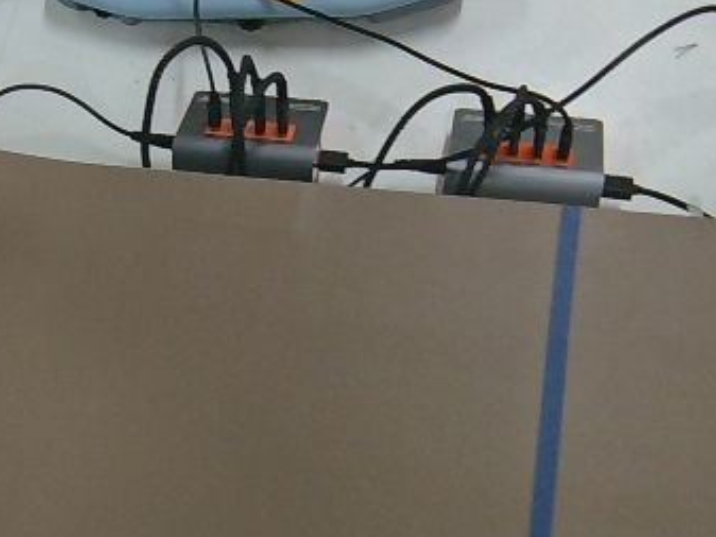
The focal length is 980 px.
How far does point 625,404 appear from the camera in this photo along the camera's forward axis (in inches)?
18.93

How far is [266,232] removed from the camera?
523mm

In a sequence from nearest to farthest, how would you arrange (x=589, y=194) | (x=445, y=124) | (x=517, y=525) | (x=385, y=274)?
(x=517, y=525) < (x=385, y=274) < (x=589, y=194) < (x=445, y=124)

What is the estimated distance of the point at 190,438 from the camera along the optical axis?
18.73 inches

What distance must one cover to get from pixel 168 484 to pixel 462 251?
0.191m

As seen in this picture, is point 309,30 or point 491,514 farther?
point 309,30

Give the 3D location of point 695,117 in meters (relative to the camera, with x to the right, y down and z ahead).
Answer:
(0.216, -0.096, 0.669)

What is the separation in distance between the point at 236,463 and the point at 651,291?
221 millimetres

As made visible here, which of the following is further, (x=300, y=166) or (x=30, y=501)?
(x=300, y=166)

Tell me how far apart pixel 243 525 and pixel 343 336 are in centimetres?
10.7

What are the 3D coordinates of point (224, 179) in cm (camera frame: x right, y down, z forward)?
(-7.3, -4.9, 53.7)

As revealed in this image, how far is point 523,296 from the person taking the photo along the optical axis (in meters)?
0.505

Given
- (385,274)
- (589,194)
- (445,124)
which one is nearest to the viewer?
(385,274)

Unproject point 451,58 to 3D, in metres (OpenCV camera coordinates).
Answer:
(0.062, -0.143, 0.692)

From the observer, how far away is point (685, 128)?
2.186 ft

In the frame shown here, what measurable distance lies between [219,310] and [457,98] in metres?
0.257

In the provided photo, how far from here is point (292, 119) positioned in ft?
2.120

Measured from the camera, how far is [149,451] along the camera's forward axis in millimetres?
473

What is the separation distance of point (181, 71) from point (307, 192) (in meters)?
0.211

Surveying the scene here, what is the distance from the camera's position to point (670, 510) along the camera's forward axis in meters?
0.459

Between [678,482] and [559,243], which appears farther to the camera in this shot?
[559,243]

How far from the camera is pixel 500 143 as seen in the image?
584 mm

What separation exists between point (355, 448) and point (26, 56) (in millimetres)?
410
